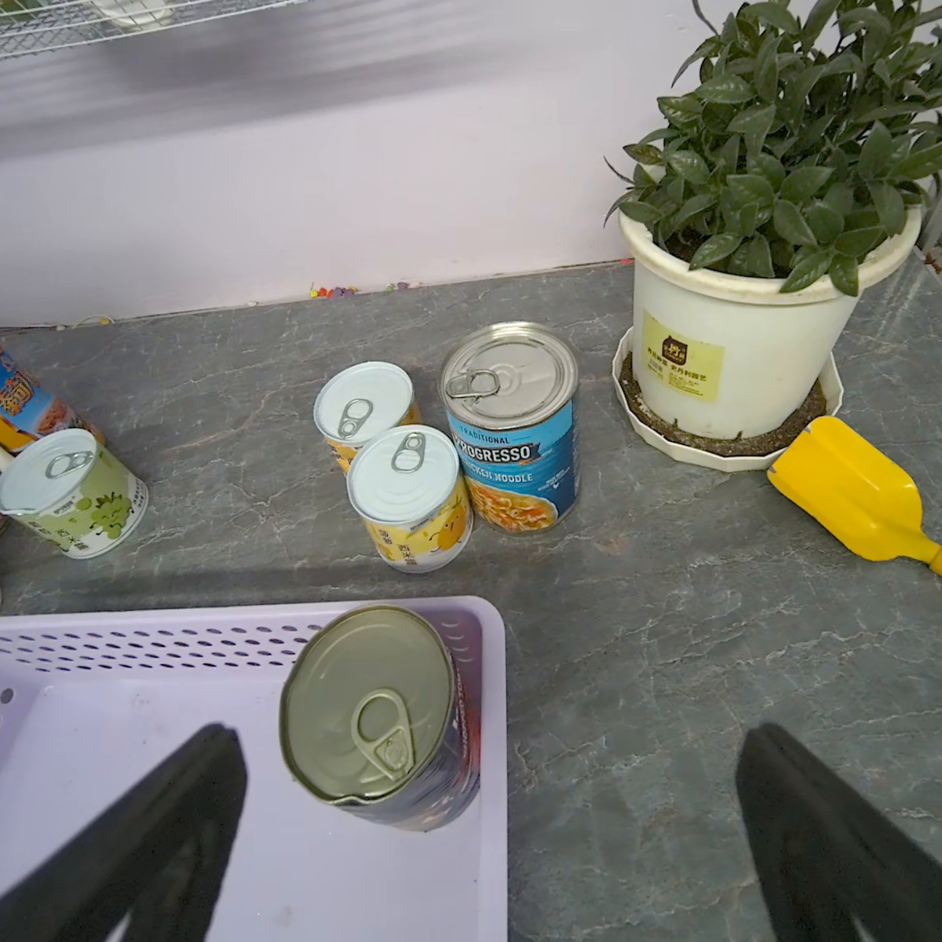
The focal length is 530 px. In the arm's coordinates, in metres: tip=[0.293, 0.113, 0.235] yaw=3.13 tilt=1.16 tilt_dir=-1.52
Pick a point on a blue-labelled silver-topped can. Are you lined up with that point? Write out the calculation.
Blue-labelled silver-topped can: at (379, 724)
Where the gripper would land, going straight down: (549, 868)
Gap right in the picture ≈ -0.059 m
Gap up in the picture ≈ 0.036 m
Picture right, in the arm's axes = (cos(yaw), sin(yaw)) = (cos(3.13), sin(3.13)) = (-1.000, 0.012)
Picture up, in the arm's axes = (-sin(yaw), cos(yaw)) = (-0.012, -1.000)
Move = gap right * picture right + gap up * picture up = -0.059 * (-1.000, 0.012) + 0.036 * (-0.012, -1.000) = (0.059, -0.037) m
New position = tip + move = (0.293, 0.113) + (0.059, -0.037) = (0.352, 0.076) m
Length of the move = sqrt(0.059^2 + (-0.037)^2) = 0.070 m
Lined up (within 0.02 m)? 0.070 >= 0.02, so no
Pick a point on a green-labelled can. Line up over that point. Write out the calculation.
Green-labelled can: at (70, 492)
Where the gripper would land, going straight down: (549, 868)
Gap right in the picture ≈ -0.327 m
Gap up in the picture ≈ 0.199 m
Picture right, in the arm's axes = (cos(yaw), sin(yaw)) = (cos(3.13), sin(3.13)) = (-1.000, 0.012)
Picture up, in the arm's axes = (-sin(yaw), cos(yaw)) = (-0.012, -1.000)
Move = gap right * picture right + gap up * picture up = -0.327 * (-1.000, 0.012) + 0.199 * (-0.012, -1.000) = (0.325, -0.203) m
New position = tip + move = (0.293, 0.113) + (0.325, -0.203) = (0.618, -0.090) m
Length of the move = sqrt(0.325^2 + (-0.203)^2) = 0.383 m
Lined up before the move (within 0.02 m)? 0.383 >= 0.02, so no
